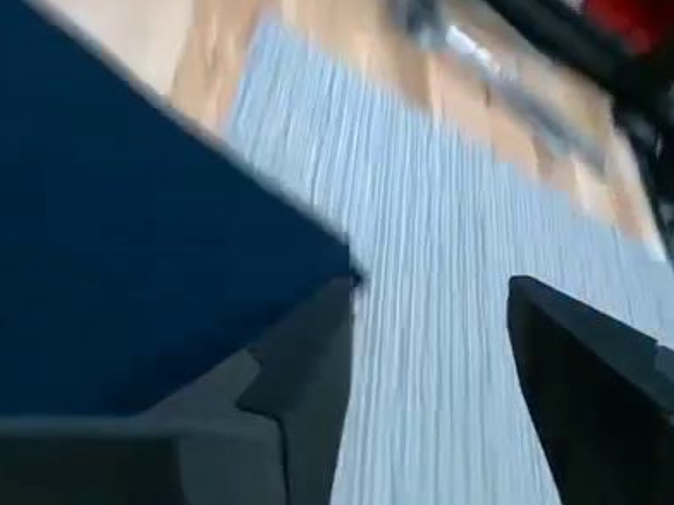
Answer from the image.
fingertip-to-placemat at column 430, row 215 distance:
15.6 cm.
